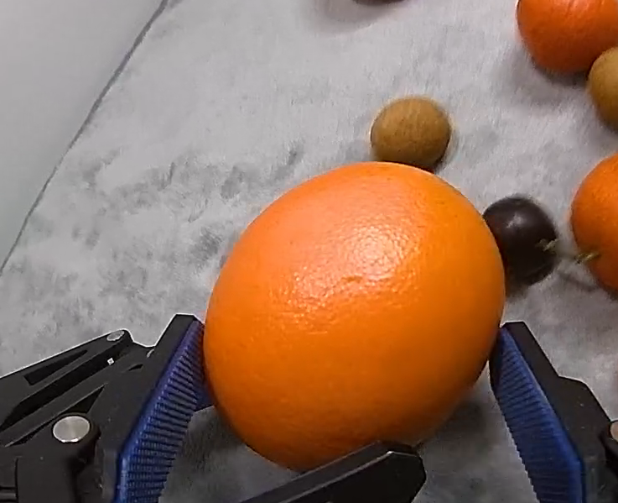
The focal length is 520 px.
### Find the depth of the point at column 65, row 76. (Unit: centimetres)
It's about 35.3 centimetres away.

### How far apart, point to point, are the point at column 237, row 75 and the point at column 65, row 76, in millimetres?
Approximately 172 millimetres.

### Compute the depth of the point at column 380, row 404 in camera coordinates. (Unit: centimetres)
About 9.7 centimetres from the camera.

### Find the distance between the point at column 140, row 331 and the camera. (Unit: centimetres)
The camera is 23.7 centimetres from the point at column 140, row 331.

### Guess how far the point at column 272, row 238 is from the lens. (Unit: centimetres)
It's about 11.2 centimetres away.

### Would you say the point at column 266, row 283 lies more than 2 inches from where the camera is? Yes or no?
Yes

